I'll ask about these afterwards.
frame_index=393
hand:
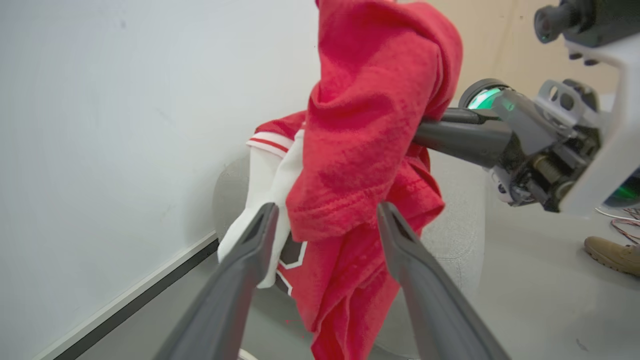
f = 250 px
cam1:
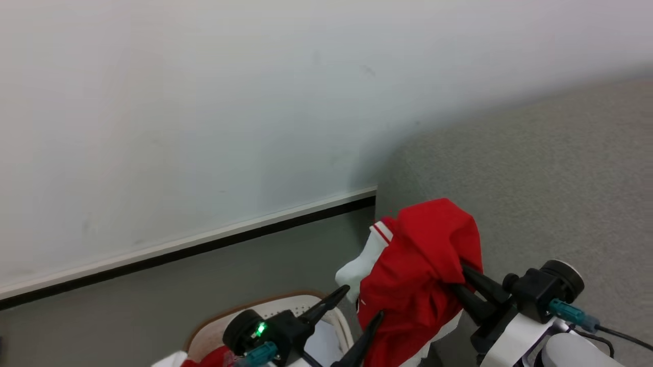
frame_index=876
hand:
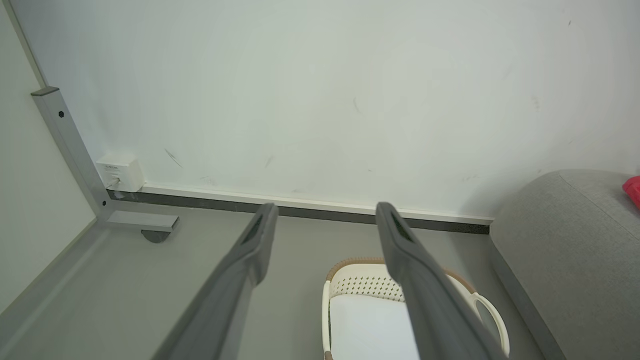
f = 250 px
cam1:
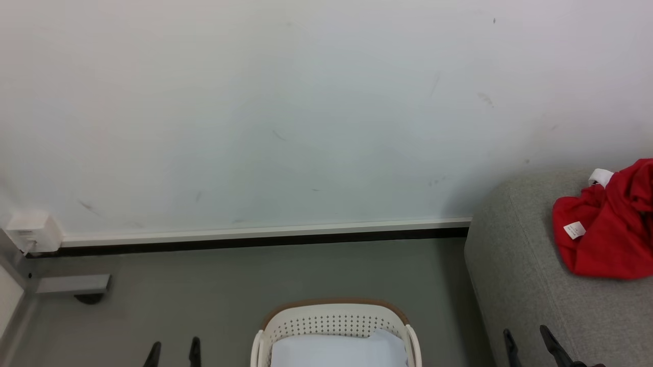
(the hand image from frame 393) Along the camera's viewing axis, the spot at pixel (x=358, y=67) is 119 mm out.
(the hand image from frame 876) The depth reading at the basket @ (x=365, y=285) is 523 mm.
